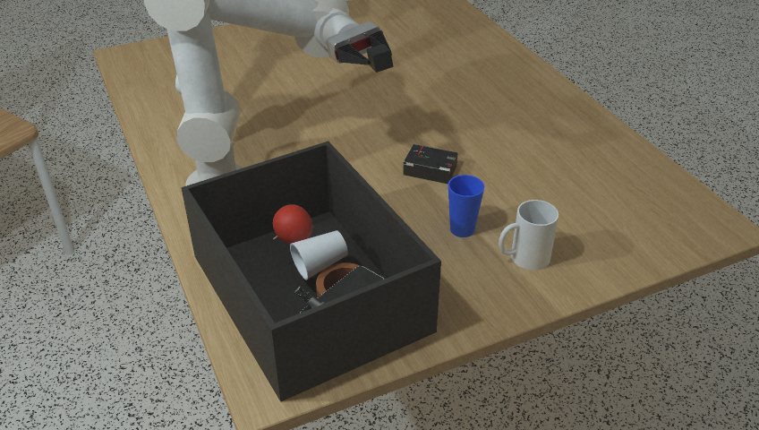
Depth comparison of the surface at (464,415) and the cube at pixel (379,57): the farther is the surface at (464,415).
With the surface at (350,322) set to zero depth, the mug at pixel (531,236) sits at 0.7 ft.
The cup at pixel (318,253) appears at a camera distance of 4.6 ft.
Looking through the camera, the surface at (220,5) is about 4.7 ft away.
